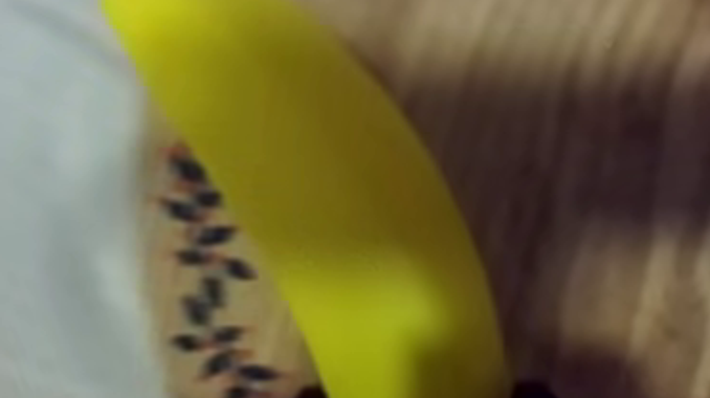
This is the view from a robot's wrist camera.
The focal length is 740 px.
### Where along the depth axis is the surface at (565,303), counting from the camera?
About 17.4 centimeters

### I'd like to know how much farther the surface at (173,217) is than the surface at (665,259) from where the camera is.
About 2.7 centimeters

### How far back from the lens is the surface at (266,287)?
About 19.0 centimeters

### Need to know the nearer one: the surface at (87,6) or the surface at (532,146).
The surface at (532,146)

